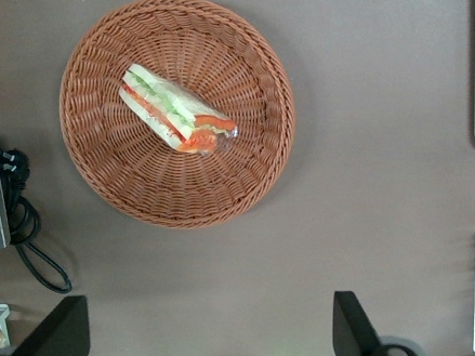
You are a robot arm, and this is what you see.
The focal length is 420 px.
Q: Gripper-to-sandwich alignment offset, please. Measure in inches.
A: Left 3.6 inches and up 2.1 inches
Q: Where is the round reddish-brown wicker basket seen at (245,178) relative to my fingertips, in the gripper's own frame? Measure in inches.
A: Left 0.8 inches, down 1.7 inches and forward 16.1 inches
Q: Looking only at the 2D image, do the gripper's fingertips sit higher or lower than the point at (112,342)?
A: Higher
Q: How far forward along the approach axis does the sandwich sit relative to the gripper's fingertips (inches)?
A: 12.7 inches
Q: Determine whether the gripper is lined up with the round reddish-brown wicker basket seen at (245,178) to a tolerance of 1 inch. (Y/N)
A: N
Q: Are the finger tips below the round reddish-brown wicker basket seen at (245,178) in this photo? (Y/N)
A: Y
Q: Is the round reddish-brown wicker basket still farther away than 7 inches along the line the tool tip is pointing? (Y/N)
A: Y
